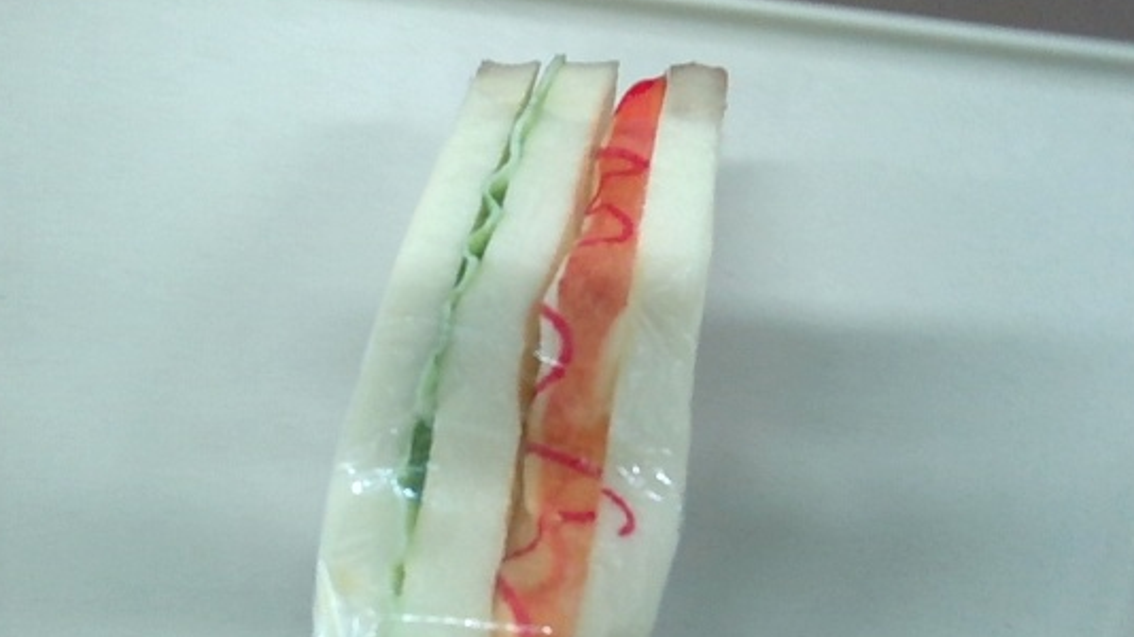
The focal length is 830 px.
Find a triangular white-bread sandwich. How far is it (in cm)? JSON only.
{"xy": [504, 514], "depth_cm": 10.3}
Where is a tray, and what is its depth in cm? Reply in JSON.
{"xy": [156, 141], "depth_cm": 21.9}
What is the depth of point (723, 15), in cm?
20.9
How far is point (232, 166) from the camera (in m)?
0.220
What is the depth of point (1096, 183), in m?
0.217
